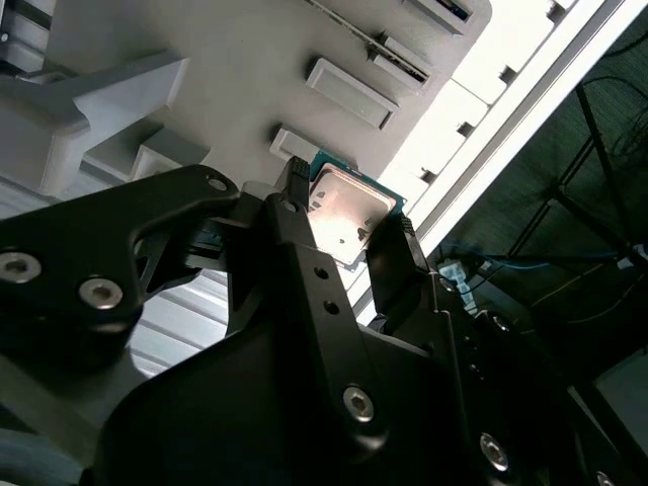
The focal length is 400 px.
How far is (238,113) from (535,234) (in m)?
1.208

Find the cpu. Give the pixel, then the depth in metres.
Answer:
[350,217], 0.149 metres

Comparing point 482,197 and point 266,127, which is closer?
point 266,127

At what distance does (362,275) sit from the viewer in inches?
12.87

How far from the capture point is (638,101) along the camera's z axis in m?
1.060

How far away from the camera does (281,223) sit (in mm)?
103

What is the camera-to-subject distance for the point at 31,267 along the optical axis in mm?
62

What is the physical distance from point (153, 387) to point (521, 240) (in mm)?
1293

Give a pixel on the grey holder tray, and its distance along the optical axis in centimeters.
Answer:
[232, 81], 24.5 centimeters

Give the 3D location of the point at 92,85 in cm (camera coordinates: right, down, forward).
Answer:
(-8.8, -5.9, 15.1)

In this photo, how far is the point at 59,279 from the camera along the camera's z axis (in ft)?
0.205

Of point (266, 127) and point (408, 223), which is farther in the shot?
point (266, 127)

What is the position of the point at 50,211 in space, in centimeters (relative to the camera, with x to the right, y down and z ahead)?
(-5.0, -0.6, 7.3)

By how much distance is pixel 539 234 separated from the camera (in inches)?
48.42

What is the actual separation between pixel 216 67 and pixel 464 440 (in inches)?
9.42

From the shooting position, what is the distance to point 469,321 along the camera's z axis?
114 mm

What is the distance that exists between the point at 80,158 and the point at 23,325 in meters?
0.101

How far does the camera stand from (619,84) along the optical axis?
1.038 m

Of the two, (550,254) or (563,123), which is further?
(550,254)
